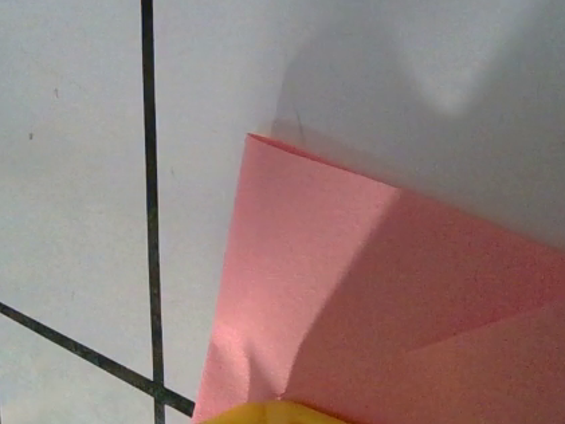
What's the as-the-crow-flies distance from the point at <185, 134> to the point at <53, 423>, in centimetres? around 10.9 cm
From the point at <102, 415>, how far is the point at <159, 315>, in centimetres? around 4.3 cm
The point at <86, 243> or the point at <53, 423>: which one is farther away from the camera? the point at <53, 423>
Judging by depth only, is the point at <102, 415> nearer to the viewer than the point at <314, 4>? nope
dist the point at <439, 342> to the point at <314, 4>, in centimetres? around 5.2 cm
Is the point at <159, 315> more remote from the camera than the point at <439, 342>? yep
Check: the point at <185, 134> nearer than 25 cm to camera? yep
